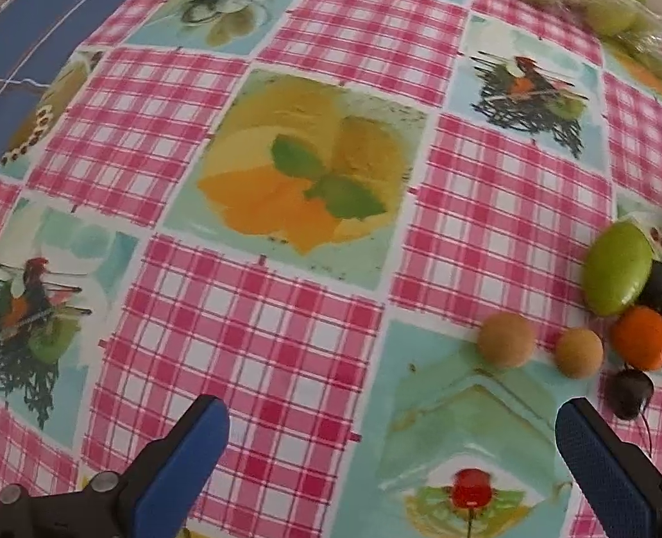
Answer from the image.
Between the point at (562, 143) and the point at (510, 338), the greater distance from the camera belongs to the point at (562, 143).
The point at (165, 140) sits 20.9 cm from the camera.
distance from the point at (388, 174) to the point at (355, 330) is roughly 8.4 cm
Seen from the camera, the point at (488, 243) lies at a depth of 19.1 cm.
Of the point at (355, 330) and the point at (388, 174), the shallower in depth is the point at (355, 330).
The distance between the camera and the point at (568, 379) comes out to 16.8 cm.
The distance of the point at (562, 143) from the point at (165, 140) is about 24.6 cm.
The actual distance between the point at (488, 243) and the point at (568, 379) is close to 8.3 cm.
